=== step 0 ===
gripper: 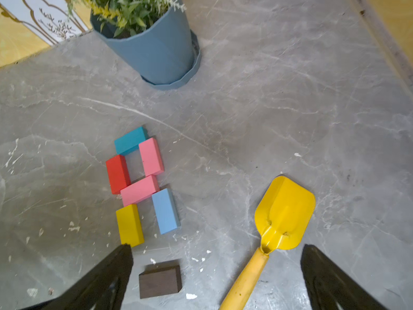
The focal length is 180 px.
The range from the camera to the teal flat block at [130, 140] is 33 cm.
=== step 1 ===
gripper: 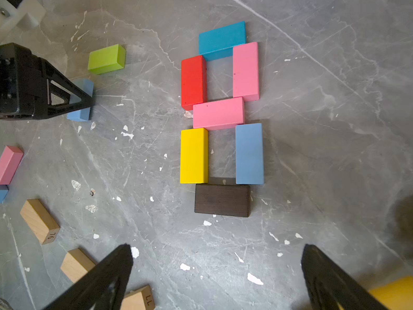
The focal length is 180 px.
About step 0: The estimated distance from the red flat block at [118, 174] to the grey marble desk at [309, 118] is 34 cm.
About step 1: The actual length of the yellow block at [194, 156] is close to 6 cm.
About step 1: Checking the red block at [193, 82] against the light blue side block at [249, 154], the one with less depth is the light blue side block.
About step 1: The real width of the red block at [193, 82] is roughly 3 cm.
